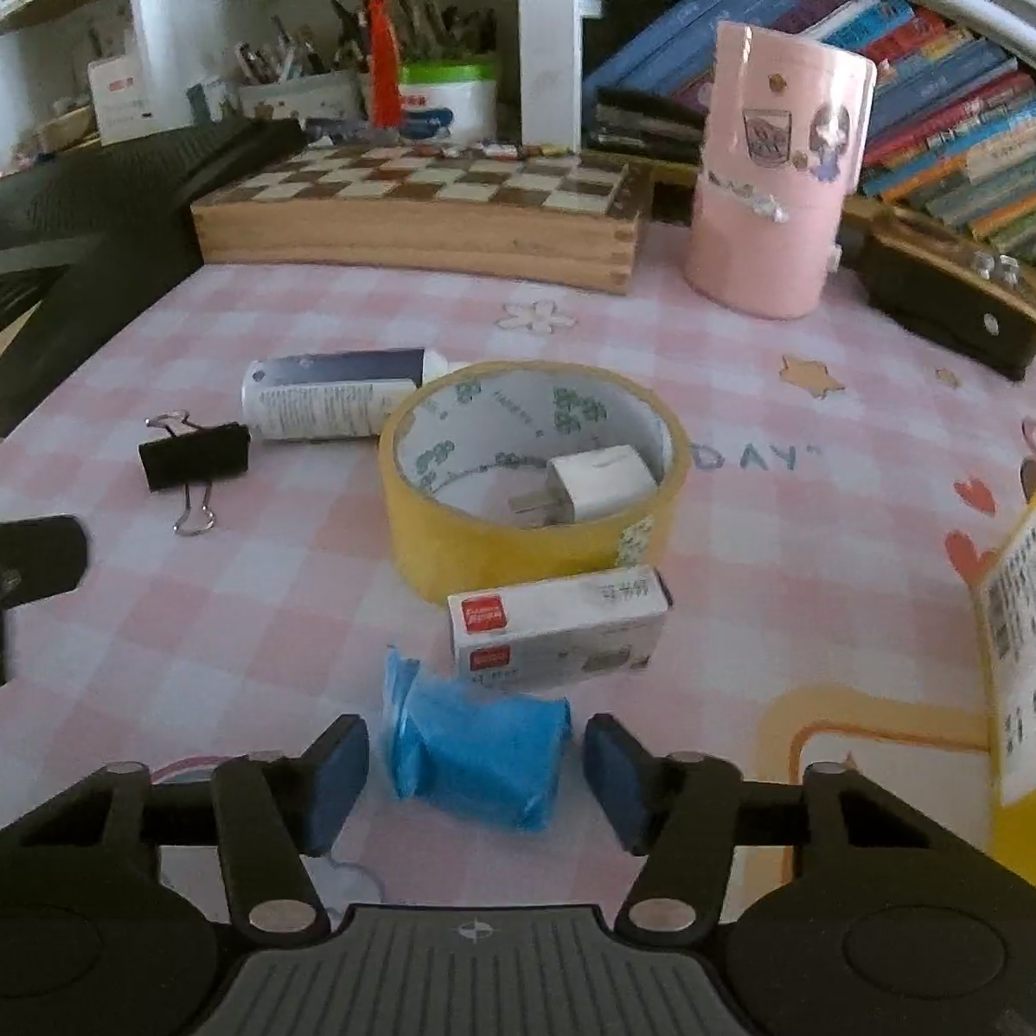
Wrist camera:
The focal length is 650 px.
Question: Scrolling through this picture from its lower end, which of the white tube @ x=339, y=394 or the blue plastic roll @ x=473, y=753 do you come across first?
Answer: The blue plastic roll

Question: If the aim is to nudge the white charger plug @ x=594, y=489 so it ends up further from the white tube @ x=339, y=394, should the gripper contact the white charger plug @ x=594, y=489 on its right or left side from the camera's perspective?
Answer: Left

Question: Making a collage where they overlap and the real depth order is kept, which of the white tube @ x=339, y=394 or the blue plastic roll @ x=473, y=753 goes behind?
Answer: The white tube

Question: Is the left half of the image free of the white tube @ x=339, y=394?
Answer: No

